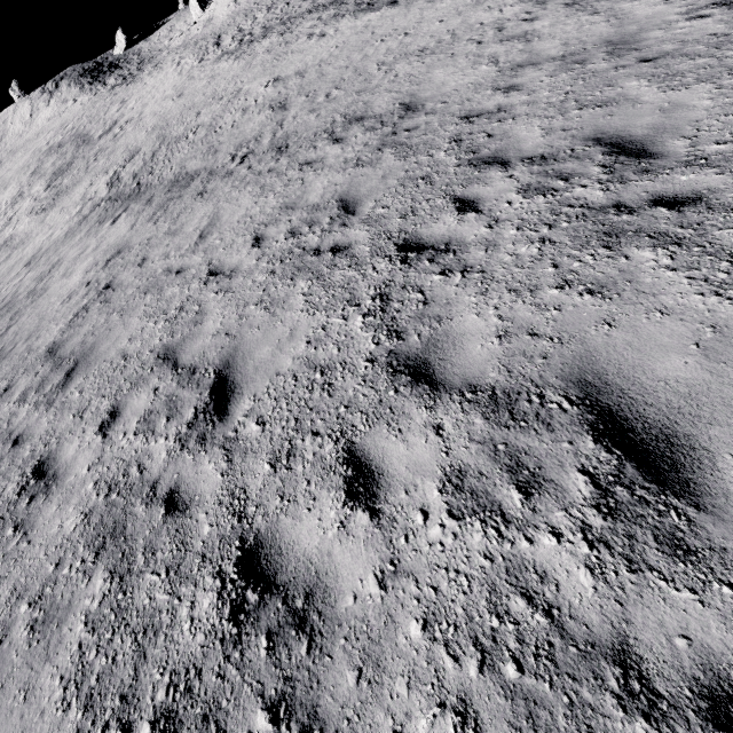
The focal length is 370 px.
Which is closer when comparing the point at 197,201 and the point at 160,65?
the point at 197,201

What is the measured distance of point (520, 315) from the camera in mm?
3488

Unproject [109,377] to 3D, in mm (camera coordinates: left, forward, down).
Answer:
(4168, 5941, 176)

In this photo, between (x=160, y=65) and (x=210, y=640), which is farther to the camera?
(x=160, y=65)

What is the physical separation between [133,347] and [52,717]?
4.97 metres

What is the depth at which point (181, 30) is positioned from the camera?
49906 millimetres

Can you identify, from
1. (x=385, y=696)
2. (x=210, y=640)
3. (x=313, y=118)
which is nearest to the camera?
(x=385, y=696)

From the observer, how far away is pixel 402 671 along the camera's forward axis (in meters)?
2.10

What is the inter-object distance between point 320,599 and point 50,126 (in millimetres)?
64650

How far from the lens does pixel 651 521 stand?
6.94 ft

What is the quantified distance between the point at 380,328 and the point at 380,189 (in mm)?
3618

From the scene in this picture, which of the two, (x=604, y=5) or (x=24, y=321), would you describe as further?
(x=24, y=321)

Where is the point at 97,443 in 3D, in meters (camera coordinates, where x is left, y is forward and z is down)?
(3.54, 4.83, 1.02)

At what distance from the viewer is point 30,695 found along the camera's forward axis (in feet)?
9.26

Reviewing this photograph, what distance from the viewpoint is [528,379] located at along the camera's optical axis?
9.89 ft

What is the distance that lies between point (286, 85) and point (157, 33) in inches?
2365

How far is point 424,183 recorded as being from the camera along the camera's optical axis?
6039mm

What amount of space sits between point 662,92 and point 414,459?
6237mm

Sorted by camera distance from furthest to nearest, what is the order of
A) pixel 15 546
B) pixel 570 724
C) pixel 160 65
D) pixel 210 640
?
pixel 160 65 → pixel 15 546 → pixel 210 640 → pixel 570 724

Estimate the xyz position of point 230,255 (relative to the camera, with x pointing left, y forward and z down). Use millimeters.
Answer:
(2709, 7316, -2206)

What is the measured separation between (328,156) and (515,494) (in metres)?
8.89

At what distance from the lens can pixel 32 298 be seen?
11367 mm

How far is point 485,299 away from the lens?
12.5ft
